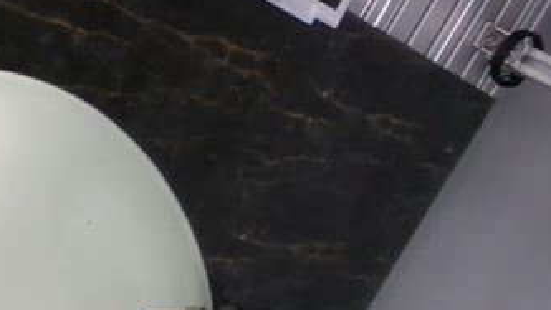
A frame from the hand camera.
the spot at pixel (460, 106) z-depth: 82.9cm
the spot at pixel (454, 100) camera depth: 81.2cm
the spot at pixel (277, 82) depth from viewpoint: 60.2cm
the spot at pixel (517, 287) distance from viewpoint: 97.0cm
